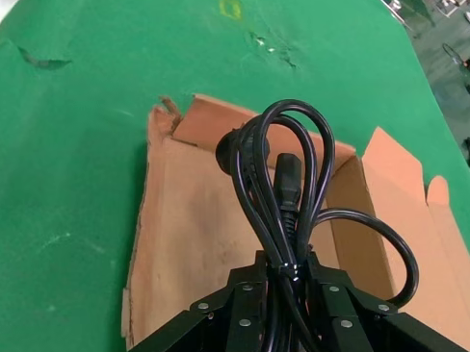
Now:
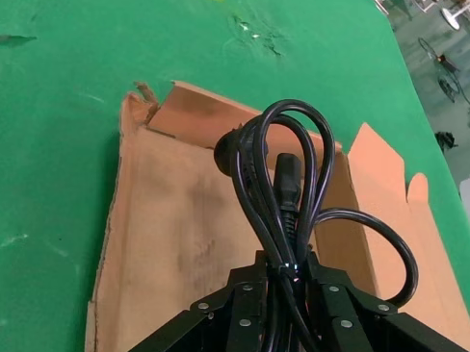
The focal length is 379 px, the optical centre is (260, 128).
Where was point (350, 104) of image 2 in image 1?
[366, 111]
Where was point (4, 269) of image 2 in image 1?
[51, 263]
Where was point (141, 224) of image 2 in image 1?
[168, 225]
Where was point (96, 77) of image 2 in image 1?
[125, 94]
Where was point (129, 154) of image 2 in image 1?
[156, 161]
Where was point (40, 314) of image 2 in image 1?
[82, 303]
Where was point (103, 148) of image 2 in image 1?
[133, 157]
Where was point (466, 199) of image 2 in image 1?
out of view
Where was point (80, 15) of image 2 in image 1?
[110, 39]
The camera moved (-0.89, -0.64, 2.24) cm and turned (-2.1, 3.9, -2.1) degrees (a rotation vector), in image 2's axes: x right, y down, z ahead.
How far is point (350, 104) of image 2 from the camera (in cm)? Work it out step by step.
Same point in image 1: (366, 111)
Lens distortion: small
With the camera's turn undone = (366, 111) rotated by (2.1, -3.9, 2.1) degrees = (340, 101)
Parallax in x = 340 − 350 = -10 px
Pixels from centre = 340 − 260 = 80 px
Depth = (focal length × move right − pixels from centre × move ahead) ÷ parallax = (379 × (-0.89) − 80 × 2.24) ÷ (-10) = (-337.31 − 179.2) ÷ (-10) = -516.51 ÷ (-10) = 51.7 cm
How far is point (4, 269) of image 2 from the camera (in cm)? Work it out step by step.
Same point in image 1: (51, 263)
Lens distortion: small
With the camera's turn undone = (51, 263) rotated by (2.1, -3.9, 2.1) degrees = (14, 244)
Parallax in y = 244 − 269 = -25 px
Pixels from centre = 244 − 128 = 116 px
Depth = (focal length × move down − pixels from centre × move ahead) ÷ parallax = (379 × (-0.64) − 116 × 2.24) ÷ (-25) = (-242.56 − 259.84) ÷ (-25) = -502.4 ÷ (-25) = 20.1 cm
